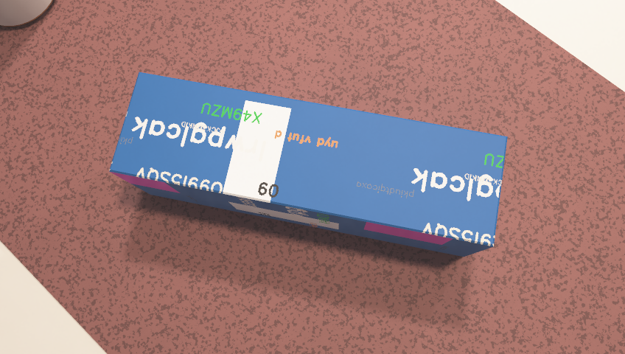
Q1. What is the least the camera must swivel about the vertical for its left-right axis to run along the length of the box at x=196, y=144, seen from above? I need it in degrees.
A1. around 12 degrees

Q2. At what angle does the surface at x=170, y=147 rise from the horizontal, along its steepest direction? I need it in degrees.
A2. around 0 degrees

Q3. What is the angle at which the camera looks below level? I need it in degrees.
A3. around 76 degrees

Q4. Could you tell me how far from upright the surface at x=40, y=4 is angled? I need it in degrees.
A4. around 0 degrees

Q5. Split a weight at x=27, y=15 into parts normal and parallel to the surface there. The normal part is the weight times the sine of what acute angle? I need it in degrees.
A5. around 0 degrees

